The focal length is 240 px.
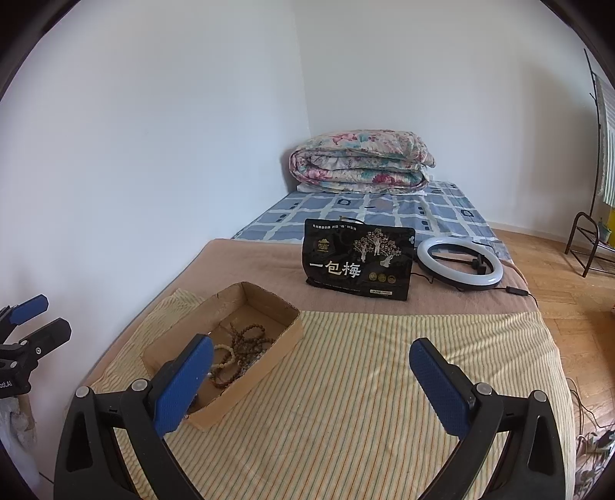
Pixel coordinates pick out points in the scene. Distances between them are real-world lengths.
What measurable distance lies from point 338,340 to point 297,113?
1.404 metres

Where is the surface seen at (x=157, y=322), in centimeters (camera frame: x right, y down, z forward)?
(-35.6, 12.8, 46.5)

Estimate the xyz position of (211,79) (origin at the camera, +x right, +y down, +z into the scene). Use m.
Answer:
(-0.342, -0.664, 0.589)

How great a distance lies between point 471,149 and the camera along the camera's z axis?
1175mm

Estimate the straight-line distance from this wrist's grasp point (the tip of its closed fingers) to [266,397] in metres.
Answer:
0.258

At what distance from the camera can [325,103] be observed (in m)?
1.338

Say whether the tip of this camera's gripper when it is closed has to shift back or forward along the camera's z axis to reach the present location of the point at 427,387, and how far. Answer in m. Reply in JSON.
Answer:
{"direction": "back", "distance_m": 0.045}

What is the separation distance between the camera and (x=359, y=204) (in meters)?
1.007

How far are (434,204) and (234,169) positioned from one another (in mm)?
899

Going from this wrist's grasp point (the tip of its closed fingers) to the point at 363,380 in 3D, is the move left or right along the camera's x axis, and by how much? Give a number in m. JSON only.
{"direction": "right", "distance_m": 0.083}

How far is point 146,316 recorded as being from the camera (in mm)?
489

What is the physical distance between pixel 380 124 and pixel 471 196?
2.664 ft

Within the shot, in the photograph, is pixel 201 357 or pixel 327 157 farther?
pixel 327 157

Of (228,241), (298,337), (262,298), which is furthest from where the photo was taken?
(228,241)

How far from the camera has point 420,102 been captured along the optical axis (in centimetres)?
113.3

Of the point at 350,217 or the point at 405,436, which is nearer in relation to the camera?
the point at 405,436

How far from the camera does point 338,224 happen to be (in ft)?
1.577

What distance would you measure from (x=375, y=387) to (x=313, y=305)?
22.1 centimetres

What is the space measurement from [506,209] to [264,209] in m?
1.708

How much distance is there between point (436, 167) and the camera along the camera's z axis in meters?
1.347

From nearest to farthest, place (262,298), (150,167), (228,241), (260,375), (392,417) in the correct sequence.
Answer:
1. (392,417)
2. (260,375)
3. (262,298)
4. (150,167)
5. (228,241)

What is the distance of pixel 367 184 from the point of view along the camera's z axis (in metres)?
1.137

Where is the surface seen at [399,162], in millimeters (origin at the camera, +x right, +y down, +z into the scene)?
(444, -513, 1014)

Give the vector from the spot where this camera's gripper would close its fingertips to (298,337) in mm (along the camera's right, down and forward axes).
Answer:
(-18, 84, 271)

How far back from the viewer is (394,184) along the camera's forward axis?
3.573ft

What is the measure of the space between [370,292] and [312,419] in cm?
28.4

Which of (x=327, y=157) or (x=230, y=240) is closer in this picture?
(x=230, y=240)
